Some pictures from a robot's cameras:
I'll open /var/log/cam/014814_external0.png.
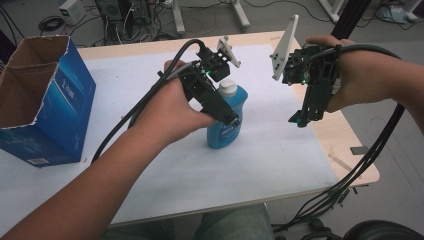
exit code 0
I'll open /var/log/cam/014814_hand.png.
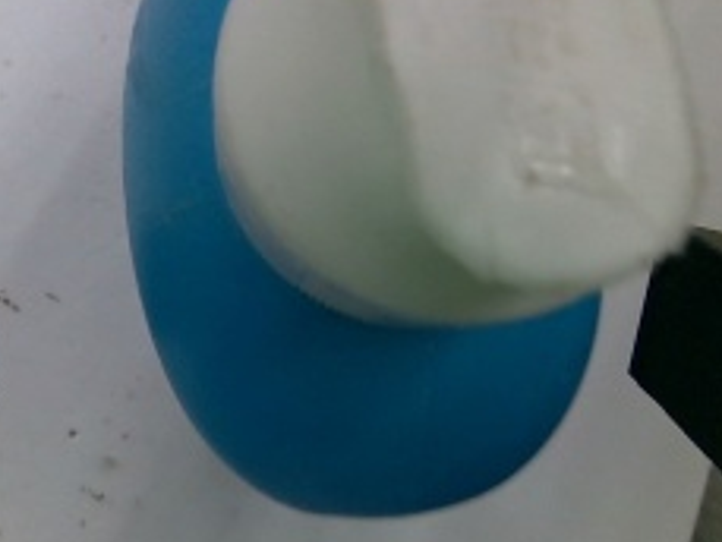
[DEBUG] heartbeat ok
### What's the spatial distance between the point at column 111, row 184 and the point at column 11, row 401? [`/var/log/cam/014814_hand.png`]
around 7.9 centimeters

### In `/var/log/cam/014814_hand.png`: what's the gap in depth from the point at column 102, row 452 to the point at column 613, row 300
around 4.2 centimeters

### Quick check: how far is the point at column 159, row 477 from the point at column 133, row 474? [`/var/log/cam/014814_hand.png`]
around 0.8 centimeters

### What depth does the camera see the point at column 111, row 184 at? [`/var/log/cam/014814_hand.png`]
around 22.4 centimeters

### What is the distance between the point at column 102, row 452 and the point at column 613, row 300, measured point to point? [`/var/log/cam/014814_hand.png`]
around 18.0 centimeters

